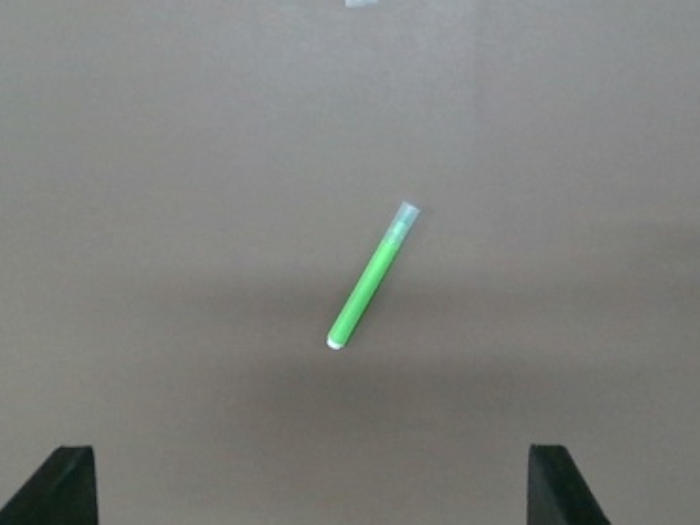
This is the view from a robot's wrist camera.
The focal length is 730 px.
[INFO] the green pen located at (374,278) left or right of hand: Right.
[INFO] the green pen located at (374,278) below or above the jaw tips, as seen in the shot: Above.
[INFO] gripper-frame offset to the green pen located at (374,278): Right by 21 mm, then down by 50 mm, then forward by 419 mm.
